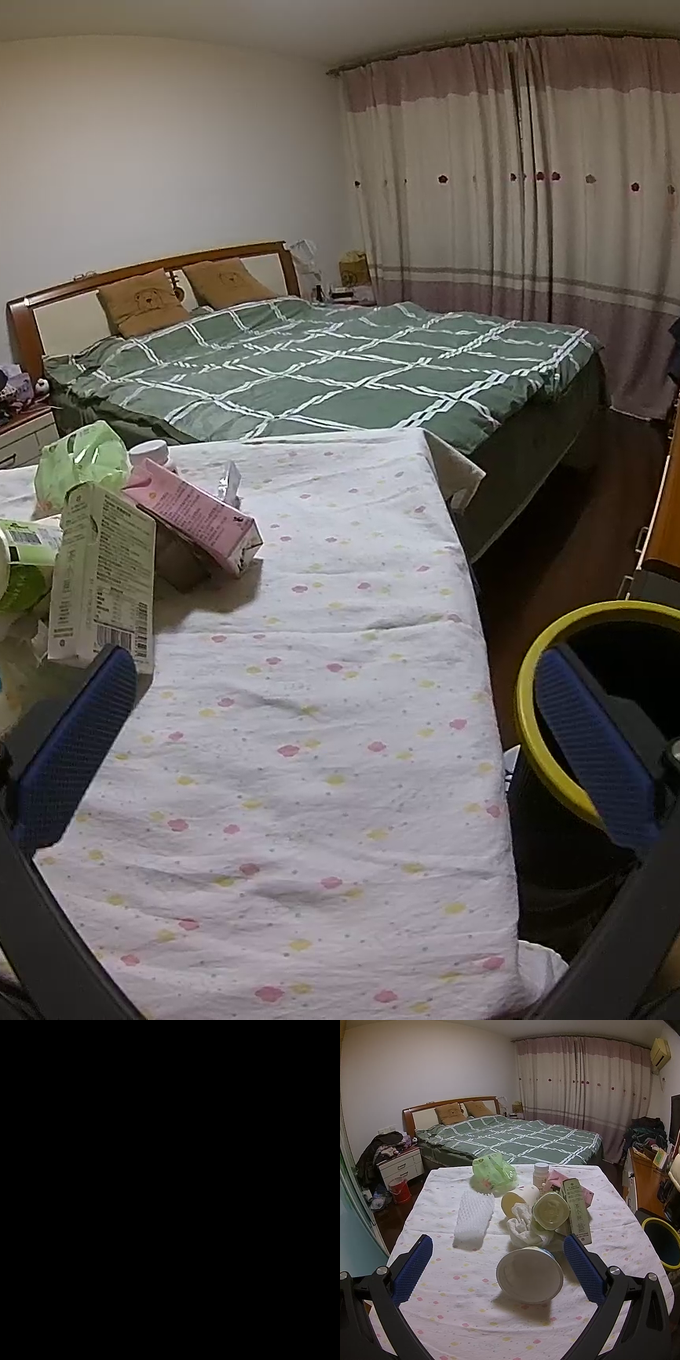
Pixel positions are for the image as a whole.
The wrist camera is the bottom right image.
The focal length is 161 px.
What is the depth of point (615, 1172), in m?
2.131
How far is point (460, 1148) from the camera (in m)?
1.427
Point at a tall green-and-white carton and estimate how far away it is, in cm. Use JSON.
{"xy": [577, 1212], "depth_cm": 24.2}
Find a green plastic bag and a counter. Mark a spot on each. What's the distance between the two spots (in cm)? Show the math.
Green plastic bag: pixel (494, 1173), depth ≈ 45.6 cm
Counter: pixel (450, 1302), depth ≈ 20.2 cm
Gap in the image plane ≈ 23.7 cm
Depth gap = 45.6 − 20.2 = 25.4 cm
Distance = √(gap in the image plane² + depth gap²) = √(23.7² + 25.4²) = 34.7 cm
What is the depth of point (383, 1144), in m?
1.515
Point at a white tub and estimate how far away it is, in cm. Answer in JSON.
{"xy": [530, 1277], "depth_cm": 22.0}
